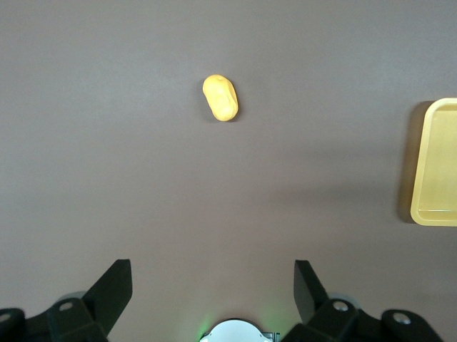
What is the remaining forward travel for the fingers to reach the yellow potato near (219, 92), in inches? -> 14 in
